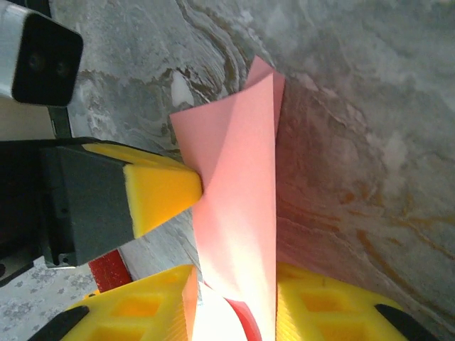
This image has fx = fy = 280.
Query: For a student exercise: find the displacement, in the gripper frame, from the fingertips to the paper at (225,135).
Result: 0.1 in left; 1.3 in up; 1.8 in forward
